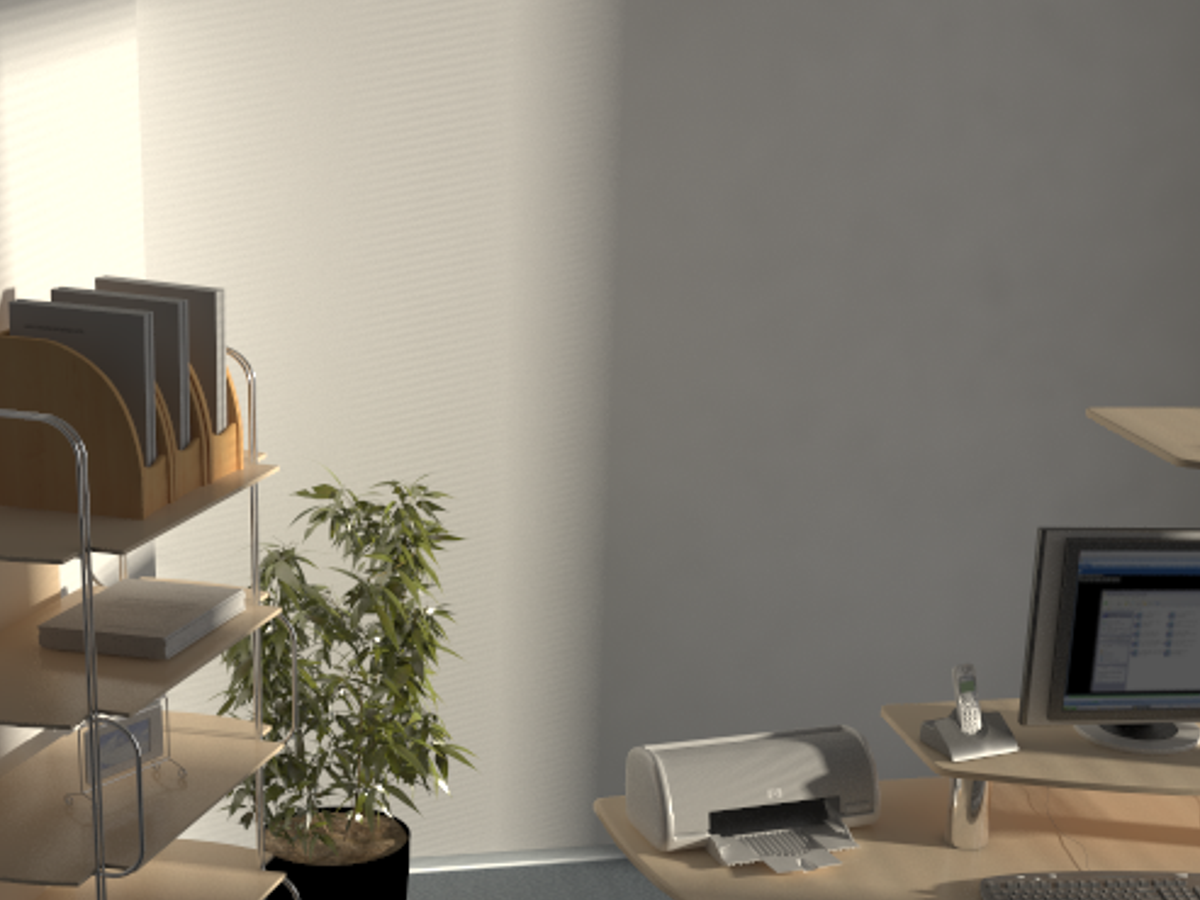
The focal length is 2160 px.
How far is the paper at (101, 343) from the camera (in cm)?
327.7
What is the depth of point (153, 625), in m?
3.507
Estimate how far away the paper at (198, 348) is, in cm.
351.0
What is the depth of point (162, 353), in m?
3.372
